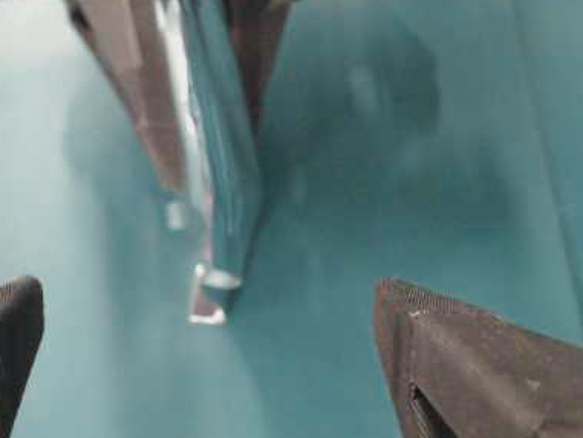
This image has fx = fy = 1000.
1. i need the depth for the spot at x=438, y=160
Use centimeters. Return JSON.
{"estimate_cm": 41.8}
2. If I'm looking through this camera, how far away is the spot at x=470, y=273? Use centimeters. Return JSON.
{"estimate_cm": 40.3}
3. Checking: how far is the spot at x=296, y=317 from my camera right now? Use centimeters. Return JSON.
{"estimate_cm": 39.5}
4. depth of the spot at x=81, y=267
Use centimeters. Return JSON.
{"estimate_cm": 39.8}
5. the depth at the spot at x=543, y=241? Use centimeters. Return JSON.
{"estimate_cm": 40.9}
6. Estimate the real-world distance between the spot at x=438, y=160 and the spot at x=296, y=317. Use centimeters. Return JSON.
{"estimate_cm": 8.9}
7. What's the distance to the spot at x=410, y=3 from the camera position? Use centimeters. Return JSON.
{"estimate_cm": 44.1}
